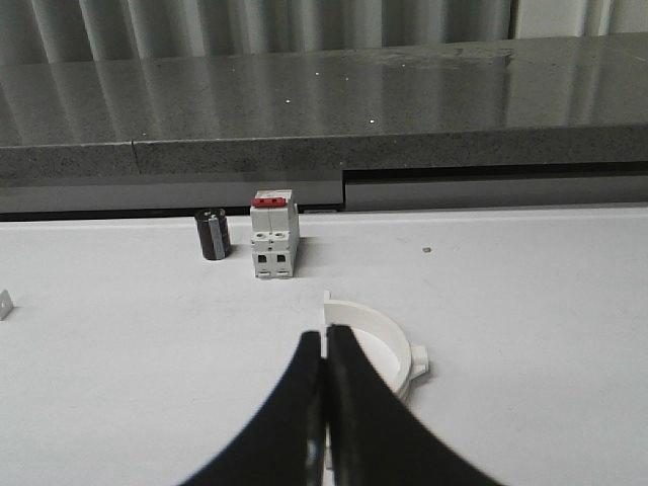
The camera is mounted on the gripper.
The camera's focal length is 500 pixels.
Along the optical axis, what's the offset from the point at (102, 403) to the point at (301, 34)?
Roughly 0.739 m.
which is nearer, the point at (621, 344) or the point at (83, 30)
The point at (621, 344) is closer to the camera.
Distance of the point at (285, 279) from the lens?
0.468 m.
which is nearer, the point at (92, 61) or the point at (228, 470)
The point at (228, 470) is the nearer one.
